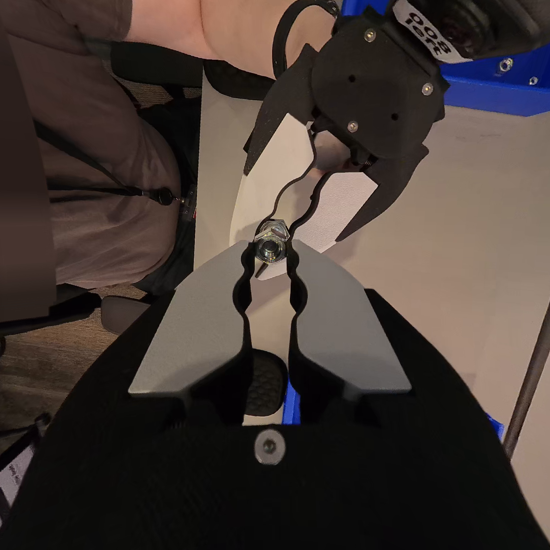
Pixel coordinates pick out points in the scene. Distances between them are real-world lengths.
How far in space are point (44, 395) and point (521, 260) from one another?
2.046 m

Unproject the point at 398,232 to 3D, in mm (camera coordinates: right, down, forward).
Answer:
(196, -69, 424)

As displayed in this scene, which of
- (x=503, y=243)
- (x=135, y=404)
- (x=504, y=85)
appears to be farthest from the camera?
(x=503, y=243)

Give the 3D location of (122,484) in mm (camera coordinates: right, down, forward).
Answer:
(-26, 35, 48)

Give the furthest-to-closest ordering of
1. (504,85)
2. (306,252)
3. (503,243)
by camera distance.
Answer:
(503,243) > (504,85) > (306,252)

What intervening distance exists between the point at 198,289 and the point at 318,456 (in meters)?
0.063

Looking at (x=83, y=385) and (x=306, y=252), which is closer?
(x=83, y=385)

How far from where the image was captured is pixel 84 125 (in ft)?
1.083

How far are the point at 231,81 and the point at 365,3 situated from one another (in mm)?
209

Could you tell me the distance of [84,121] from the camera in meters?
0.327

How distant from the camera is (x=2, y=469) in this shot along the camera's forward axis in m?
0.515

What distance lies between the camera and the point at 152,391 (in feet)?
0.214

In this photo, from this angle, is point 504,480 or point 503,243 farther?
point 503,243

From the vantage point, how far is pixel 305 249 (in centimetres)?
11.9

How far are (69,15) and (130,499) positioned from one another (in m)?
0.430

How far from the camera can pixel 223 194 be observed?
1.430 ft

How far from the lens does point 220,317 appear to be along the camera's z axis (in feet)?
0.278

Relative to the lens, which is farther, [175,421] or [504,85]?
[504,85]

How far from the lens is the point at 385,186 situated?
0.507 ft

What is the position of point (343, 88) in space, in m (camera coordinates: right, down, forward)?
(0.035, -0.097, 0.134)

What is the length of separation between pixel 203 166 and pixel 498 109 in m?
0.429

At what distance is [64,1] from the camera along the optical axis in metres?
0.254

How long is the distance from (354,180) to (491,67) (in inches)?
15.52
